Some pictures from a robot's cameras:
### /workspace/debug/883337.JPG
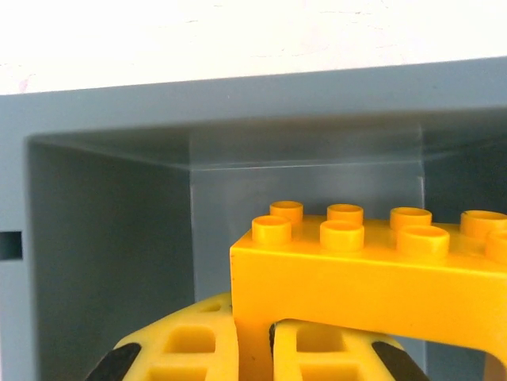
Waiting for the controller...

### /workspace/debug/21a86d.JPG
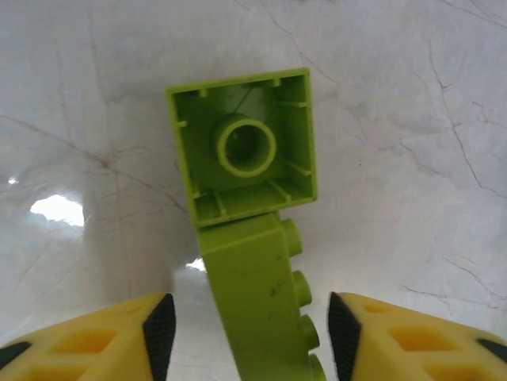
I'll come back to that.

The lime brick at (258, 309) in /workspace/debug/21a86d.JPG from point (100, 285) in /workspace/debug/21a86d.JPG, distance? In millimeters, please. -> about 53 millimeters
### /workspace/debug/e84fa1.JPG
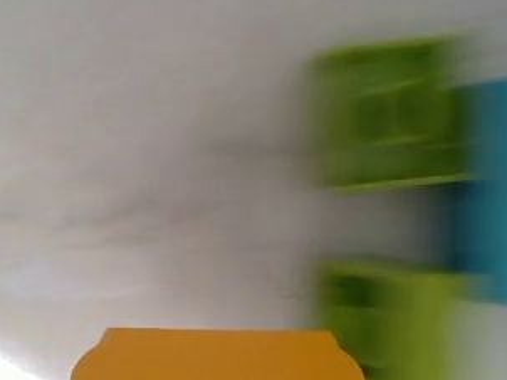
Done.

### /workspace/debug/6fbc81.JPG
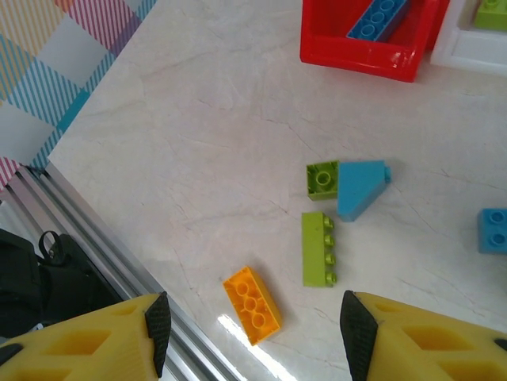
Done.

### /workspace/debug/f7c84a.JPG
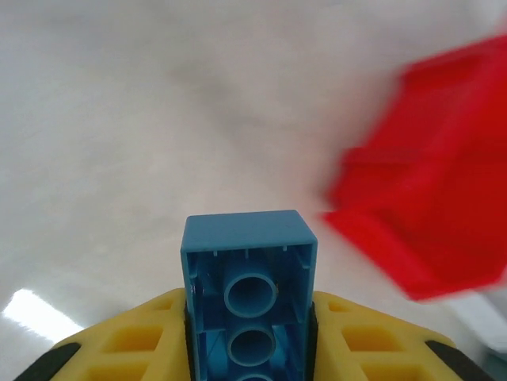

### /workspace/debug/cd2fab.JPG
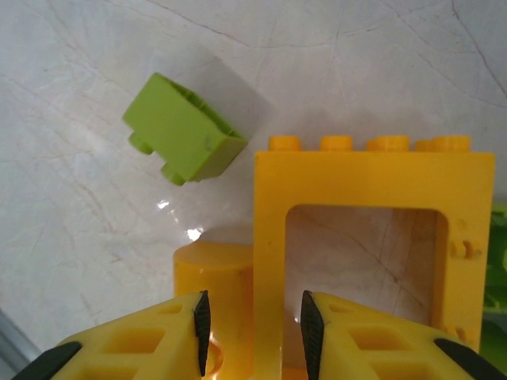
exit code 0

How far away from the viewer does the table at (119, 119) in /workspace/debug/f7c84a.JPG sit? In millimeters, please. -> about 184 millimeters
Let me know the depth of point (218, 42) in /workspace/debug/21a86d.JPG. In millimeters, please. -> about 82 millimeters
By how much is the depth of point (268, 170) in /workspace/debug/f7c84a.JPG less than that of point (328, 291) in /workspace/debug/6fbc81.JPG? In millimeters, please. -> 56 millimeters
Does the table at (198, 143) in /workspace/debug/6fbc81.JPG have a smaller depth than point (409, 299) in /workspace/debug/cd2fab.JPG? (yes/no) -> no
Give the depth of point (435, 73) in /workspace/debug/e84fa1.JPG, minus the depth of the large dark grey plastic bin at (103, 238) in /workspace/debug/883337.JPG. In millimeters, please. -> 52 millimeters
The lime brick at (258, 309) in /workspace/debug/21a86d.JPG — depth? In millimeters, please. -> about 73 millimeters
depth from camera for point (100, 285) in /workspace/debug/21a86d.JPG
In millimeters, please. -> about 95 millimeters
